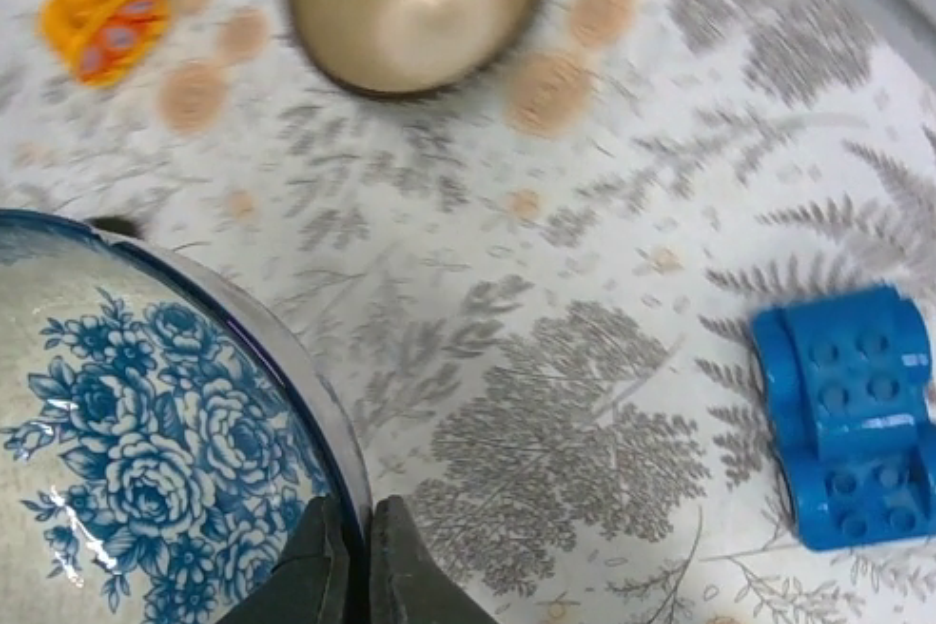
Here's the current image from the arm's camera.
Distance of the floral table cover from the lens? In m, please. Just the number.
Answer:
0.37
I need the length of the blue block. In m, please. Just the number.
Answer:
0.09
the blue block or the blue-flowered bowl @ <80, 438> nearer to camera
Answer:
blue-flowered bowl
